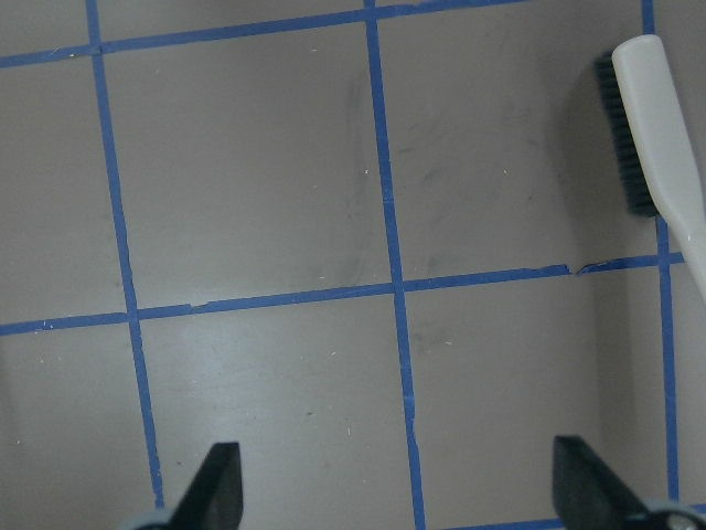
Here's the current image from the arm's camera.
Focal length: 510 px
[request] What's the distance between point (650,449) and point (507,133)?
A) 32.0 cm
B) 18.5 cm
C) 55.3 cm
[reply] A)
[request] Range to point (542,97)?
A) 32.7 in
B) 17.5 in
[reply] B)
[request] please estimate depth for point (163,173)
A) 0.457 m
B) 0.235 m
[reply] A)
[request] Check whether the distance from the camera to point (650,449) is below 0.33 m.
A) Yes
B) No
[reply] B)
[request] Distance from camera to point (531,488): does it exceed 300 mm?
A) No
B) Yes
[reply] B)
